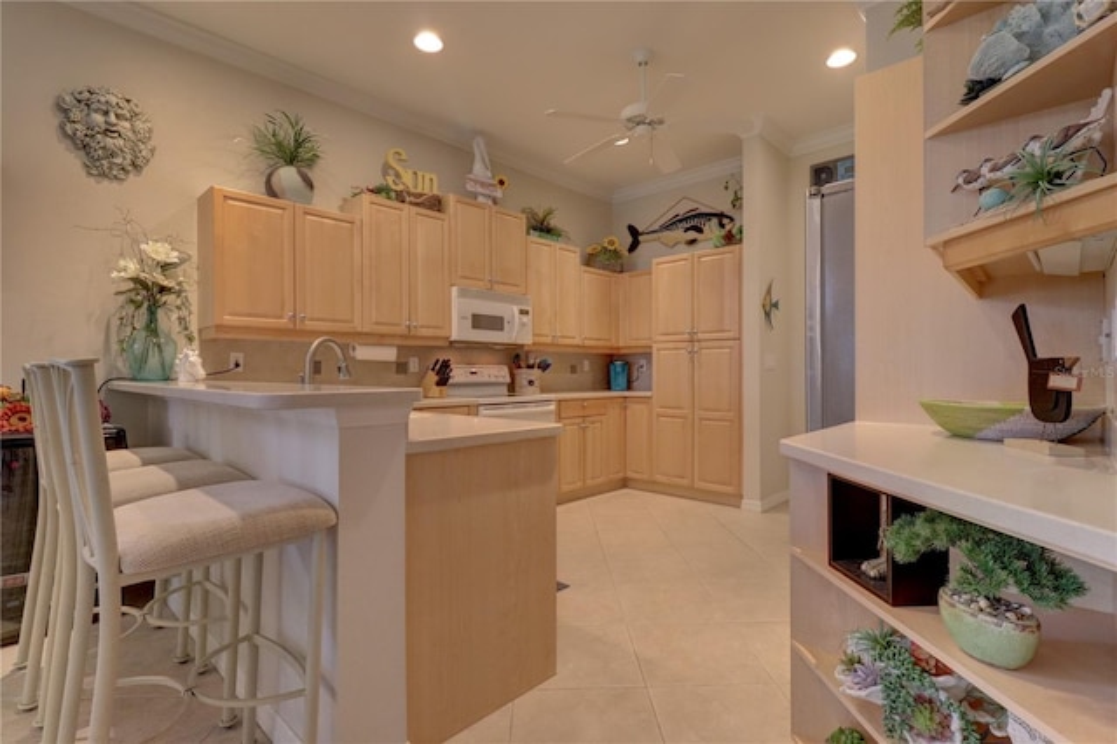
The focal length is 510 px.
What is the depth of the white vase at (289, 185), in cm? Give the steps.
Edge pixels: (264, 185), (314, 185)
Real size ~ 29.5 cm
Apparent size = 314 - 264 = 50 px
Distance from the camera = focal length * real size / apparent size = 510 * 29.5 / 50 = 300.9 cm
